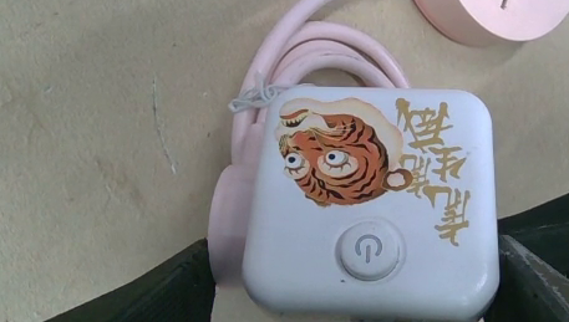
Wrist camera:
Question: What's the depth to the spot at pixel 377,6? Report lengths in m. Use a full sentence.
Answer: From the viewpoint of this photo, the spot at pixel 377,6 is 0.235 metres away.

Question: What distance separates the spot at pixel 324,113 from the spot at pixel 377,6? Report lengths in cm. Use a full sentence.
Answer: The spot at pixel 377,6 lies at a distance from the spot at pixel 324,113 of about 12.2 centimetres.

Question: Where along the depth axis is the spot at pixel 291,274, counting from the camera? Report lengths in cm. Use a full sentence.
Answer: From the viewpoint of this photo, the spot at pixel 291,274 is 11.6 centimetres away.

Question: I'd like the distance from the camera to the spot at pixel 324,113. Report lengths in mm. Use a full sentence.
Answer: Along the camera's viewing axis, the spot at pixel 324,113 is 132 millimetres out.

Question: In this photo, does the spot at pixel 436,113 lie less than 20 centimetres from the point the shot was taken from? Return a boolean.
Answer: true

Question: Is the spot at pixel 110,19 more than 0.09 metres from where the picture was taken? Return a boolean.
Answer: true

